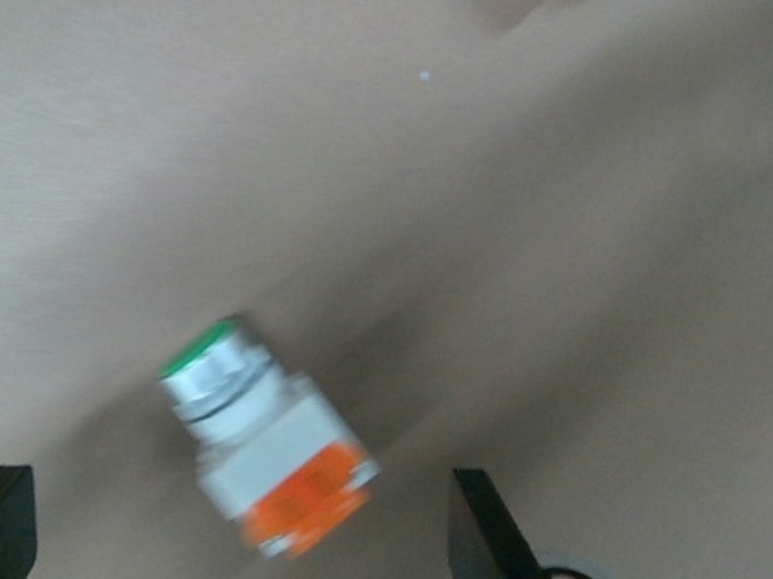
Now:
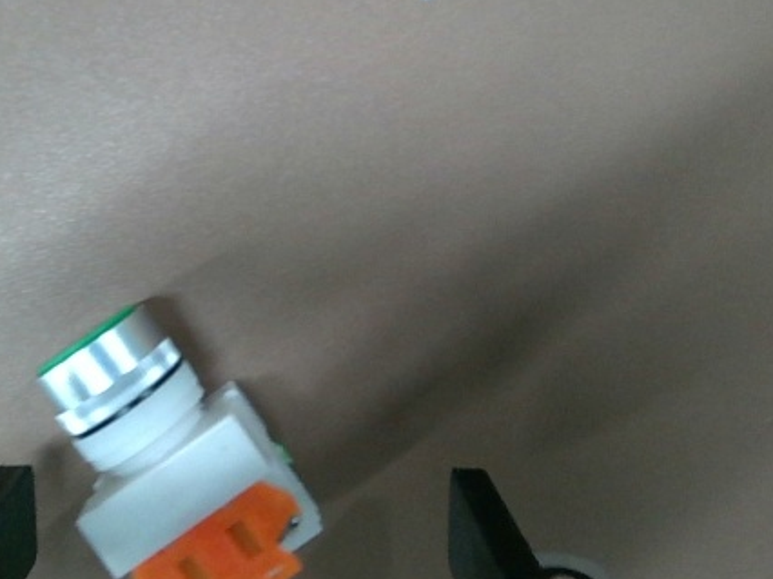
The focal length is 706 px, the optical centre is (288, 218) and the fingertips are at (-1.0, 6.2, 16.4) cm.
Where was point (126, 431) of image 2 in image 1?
[234, 413]
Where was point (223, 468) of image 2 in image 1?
[306, 434]
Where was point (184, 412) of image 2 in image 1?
[274, 397]
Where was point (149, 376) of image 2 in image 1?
[249, 373]
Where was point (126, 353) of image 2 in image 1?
[231, 357]
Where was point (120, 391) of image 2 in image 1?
[229, 385]
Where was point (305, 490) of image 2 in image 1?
[364, 445]
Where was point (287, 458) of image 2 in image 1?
[348, 423]
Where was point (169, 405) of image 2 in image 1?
[265, 393]
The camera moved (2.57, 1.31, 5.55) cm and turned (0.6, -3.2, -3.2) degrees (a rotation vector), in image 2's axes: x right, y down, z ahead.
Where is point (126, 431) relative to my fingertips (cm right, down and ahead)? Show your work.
In image 1: (234, 413)
Lens distortion: small
Without the rotation = (234, 413) rotated by (-0.6, 3.2, 3.2) degrees = (262, 418)
Disparity in x = 262 - 126 = 136 px
Pixels from centre = 262 - 288 = -26 px
Depth = (focal length * move right - pixels from centre * move ahead) / disparity = (706 * 2.57 - (-26) * 5.55) / 136 = (1814.42 - (-144.3)) / 136 = 1958.72 / 136 = 14.4 cm
Right of the camera = (x - centre x) * depth / focal length = (126 - 288) * 14.4 / 706 = -3.3 cm
Down from the camera = (y - centre y) * depth / focal length = (431 - 218) * 14.4 / 706 = 4.3 cm
From the fingertips = (right, down, depth) - fingertips = (-3.3, 4.3, 14.4) - (-1.0, 6.2, 16.4) = (-2.3, -1.9, -2.0) cm
If I closed now, would that point be between the fingertips? no
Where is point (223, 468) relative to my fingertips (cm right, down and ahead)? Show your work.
In image 1: (306, 434)
Lens distortion: small
Without the rotation = (306, 434) rotated by (-0.6, 3.2, 3.2) degrees = (333, 444)
Disparity in x = 333 - 223 = 110 px
Pixels from centre = 333 - 288 = 45 px
Depth = (focal length * move right - pixels from centre * move ahead) / disparity = (706 * 2.57 - 45 * 5.55) / 110 = (1814.42 - 249.75) / 110 = 1564.67 / 110 = 14.2 cm
Right of the camera = (x - centre x) * depth / focal length = (223 - 288) * 14.2 / 706 = -1.3 cm
Down from the camera = (y - centre y) * depth / focal length = (468 - 218) * 14.2 / 706 = 5.0 cm
From the fingertips = (right, down, depth) - fingertips = (-1.3, 5.0, 14.2) - (-1.0, 6.2, 16.4) = (-0.3, -1.2, -2.2) cm
If I closed now, would that point be between the fingertips? maybe
